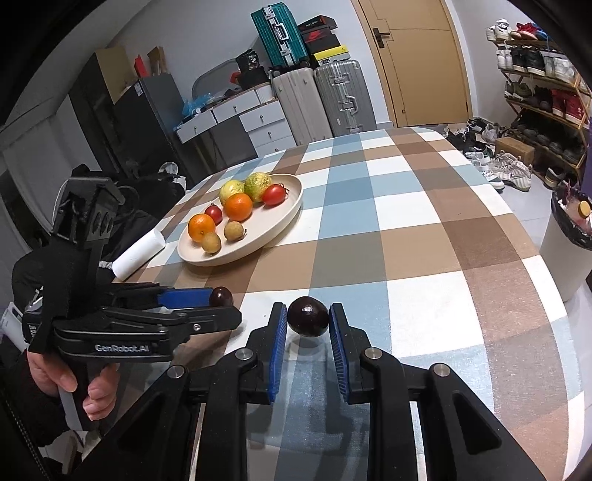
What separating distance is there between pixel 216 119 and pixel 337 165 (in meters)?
1.682

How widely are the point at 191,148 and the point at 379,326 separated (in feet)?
7.854

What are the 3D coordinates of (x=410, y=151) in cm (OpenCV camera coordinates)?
(18.2, -18.5, 33.9)

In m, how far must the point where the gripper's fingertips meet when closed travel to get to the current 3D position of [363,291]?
0.063

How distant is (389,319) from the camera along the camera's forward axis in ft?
0.491

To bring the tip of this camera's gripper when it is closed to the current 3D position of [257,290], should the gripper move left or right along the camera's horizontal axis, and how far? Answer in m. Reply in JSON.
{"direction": "left", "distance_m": 0.048}

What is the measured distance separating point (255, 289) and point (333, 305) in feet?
0.379

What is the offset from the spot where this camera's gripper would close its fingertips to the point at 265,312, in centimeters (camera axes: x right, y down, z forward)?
(-3.7, 1.2, 6.1)

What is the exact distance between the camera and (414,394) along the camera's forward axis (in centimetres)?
6.5

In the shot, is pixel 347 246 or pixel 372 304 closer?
pixel 372 304

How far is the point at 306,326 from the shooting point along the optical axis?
0.399 ft

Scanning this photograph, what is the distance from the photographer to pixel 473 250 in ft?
0.528

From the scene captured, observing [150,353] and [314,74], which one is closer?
[150,353]

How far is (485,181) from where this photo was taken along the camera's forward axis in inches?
8.65

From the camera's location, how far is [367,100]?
1.321m

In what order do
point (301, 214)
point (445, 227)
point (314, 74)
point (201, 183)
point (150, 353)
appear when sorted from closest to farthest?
point (150, 353), point (445, 227), point (301, 214), point (201, 183), point (314, 74)

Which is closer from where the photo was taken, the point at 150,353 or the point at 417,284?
the point at 150,353

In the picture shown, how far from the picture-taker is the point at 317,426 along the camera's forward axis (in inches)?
4.33

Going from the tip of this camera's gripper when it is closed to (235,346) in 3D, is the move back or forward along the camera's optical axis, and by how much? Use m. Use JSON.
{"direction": "forward", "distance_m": 0.043}

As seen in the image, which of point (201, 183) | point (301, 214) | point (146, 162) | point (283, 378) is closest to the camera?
point (283, 378)

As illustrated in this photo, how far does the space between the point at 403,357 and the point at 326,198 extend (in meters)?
0.226

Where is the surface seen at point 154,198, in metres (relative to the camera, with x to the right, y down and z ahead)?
(-0.581, -0.220, 0.706)

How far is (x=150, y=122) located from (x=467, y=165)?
2.351 metres

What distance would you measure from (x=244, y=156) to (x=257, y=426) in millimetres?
2459

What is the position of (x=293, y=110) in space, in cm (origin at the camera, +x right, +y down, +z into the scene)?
(-9.8, -108.9, 145.1)

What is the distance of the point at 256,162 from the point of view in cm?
56.8

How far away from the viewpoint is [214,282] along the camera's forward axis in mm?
244
